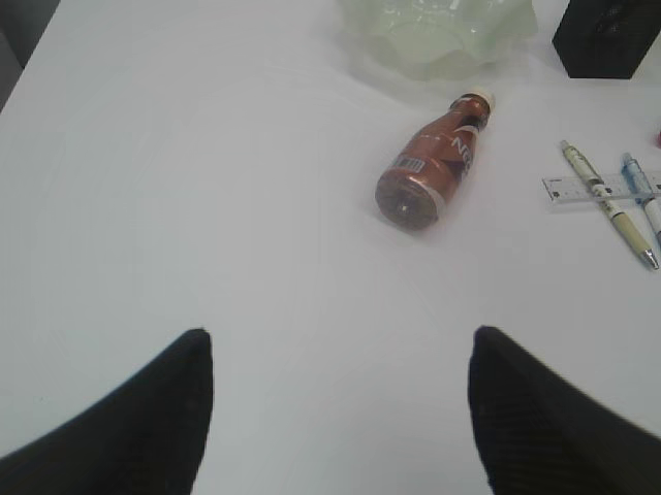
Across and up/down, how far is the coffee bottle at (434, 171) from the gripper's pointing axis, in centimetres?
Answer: 7.5 cm to the right and 2.5 cm down
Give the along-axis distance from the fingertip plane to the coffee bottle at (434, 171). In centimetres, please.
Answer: around 28.0 cm
